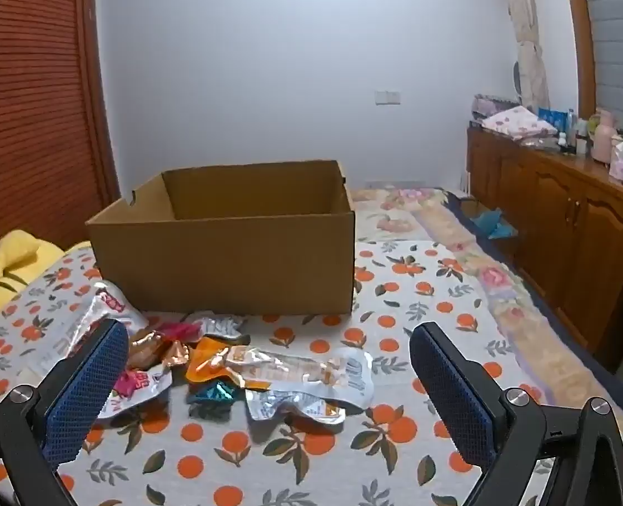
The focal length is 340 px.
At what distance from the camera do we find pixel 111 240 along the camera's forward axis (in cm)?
34.3

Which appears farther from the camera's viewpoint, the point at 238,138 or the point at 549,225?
the point at 238,138

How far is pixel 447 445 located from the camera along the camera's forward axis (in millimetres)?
225

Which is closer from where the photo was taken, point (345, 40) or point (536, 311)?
point (536, 311)

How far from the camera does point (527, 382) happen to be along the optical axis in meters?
0.265

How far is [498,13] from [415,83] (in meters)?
0.909

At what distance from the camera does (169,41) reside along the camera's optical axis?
1799 millimetres

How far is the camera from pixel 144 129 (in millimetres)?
2072

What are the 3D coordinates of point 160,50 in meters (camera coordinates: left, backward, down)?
(0.973, -1.820, -1.344)

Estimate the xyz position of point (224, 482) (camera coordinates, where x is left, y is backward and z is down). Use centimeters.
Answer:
(5.7, -20.4, 17.0)

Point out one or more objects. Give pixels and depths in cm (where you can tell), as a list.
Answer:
- open cardboard box (225, 244): 34.2 cm
- wooden sideboard (572, 221)
- floral bedspread (527, 310): 76.2 cm
- yellow plush toy (11, 266): 57.4 cm

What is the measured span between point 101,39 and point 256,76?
3.948 ft

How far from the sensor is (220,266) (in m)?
0.356

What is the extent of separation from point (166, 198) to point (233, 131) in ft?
5.694

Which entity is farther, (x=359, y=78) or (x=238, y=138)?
(x=238, y=138)

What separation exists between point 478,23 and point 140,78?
2386 millimetres

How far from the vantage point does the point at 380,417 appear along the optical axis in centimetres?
25.9

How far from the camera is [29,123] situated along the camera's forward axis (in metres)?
0.772
